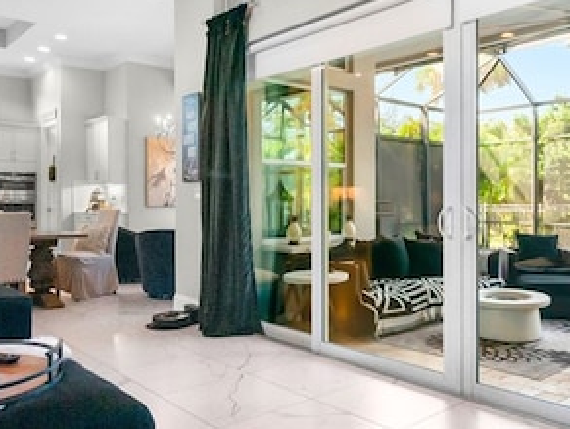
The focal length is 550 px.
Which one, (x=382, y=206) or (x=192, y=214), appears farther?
(x=192, y=214)

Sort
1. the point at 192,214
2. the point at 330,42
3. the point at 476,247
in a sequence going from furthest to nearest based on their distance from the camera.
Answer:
1. the point at 192,214
2. the point at 330,42
3. the point at 476,247

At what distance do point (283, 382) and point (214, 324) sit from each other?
4.11 ft

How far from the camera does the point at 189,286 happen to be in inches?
202

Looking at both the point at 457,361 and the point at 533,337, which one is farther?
the point at 533,337

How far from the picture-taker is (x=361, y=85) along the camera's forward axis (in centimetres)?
380

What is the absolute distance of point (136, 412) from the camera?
170 cm

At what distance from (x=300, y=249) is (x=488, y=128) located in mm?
1786

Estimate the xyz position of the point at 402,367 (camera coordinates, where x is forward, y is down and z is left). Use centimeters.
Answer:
(331, 92, -72)

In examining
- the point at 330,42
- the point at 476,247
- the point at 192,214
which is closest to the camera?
the point at 476,247

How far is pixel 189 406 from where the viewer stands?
2.95 m

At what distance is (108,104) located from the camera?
30.8 ft

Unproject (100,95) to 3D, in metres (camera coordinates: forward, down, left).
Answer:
(9.46, -2.00, 3.03)

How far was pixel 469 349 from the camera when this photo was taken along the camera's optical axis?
295 centimetres

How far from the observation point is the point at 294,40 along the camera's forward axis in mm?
3996

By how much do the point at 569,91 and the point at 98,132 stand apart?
7097 millimetres

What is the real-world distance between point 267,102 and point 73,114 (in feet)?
18.4

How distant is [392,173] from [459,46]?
100 centimetres

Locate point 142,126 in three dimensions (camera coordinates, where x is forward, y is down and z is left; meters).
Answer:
(9.01, -1.41, 2.25)

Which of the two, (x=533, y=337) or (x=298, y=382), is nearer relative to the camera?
(x=298, y=382)

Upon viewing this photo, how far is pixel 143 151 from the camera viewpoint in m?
8.96

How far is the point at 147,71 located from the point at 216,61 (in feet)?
16.3

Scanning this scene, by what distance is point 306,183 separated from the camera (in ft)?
13.9
